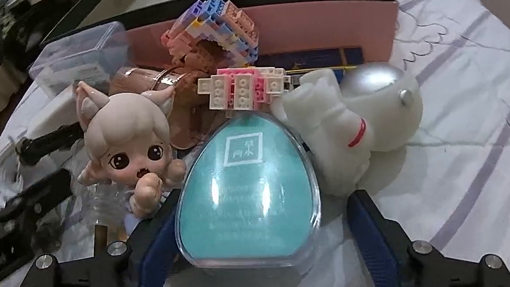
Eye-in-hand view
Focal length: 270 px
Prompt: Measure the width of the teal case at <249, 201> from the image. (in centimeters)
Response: 5.1 cm

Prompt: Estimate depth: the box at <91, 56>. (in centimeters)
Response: 14.2 cm

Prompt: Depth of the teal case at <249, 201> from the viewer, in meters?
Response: 0.092 m

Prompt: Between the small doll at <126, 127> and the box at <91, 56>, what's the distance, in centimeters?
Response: 8.4 cm

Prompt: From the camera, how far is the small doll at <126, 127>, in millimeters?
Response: 97 mm

